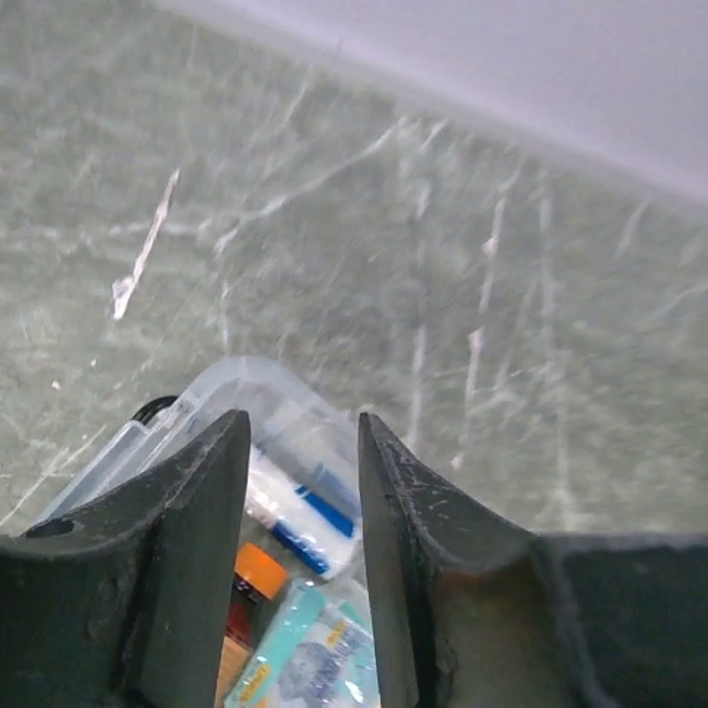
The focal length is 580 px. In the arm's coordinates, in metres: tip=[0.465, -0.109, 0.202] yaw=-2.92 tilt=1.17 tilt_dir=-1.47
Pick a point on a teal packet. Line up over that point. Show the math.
Teal packet: at (313, 663)
Spot straight below the gripper: (241, 482)
Gap right in the image ≈ 0.036 m
Gap up in the image ≈ -0.089 m
Image right, in the arm's axes = (cos(yaw), sin(yaw)) = (cos(-2.92), sin(-2.92)) = (-0.976, -0.220)
Image up, in the arm's axes = (-sin(yaw), cos(yaw)) = (0.220, -0.976)
Move = gap right × image right + gap up × image up = 0.036 × (-0.976, -0.220) + (-0.089) × (0.220, -0.976) = (-0.055, 0.079) m
Goal = tip + move = (0.465, -0.109) + (-0.055, 0.079) = (0.410, -0.030) m
Distance to move = √((-0.055)² + 0.079²) = 0.096 m
Lined up to begin with (within 0.02 m)? 0.096 ≥ 0.02, so no
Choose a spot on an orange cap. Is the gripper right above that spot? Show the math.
Orange cap: at (257, 567)
Spot straight below the gripper: (241, 482)
Gap right in the image ≈ 0.007 m
Gap up in the image ≈ -0.044 m
Image right, in the arm's axes = (cos(yaw), sin(yaw)) = (cos(-2.92), sin(-2.92)) = (-0.976, -0.220)
Image up, in the arm's axes = (-sin(yaw), cos(yaw)) = (0.220, -0.976)
Move = gap right × image right + gap up × image up = 0.007 × (-0.976, -0.220) + (-0.044) × (0.220, -0.976) = (-0.017, 0.041) m
Goal = tip + move = (0.465, -0.109) + (-0.017, 0.041) = (0.448, -0.068) m
Distance to move = √((-0.017)² + 0.041²) = 0.044 m
Lined up (within 0.02 m)? 0.044 ≥ 0.02, so no
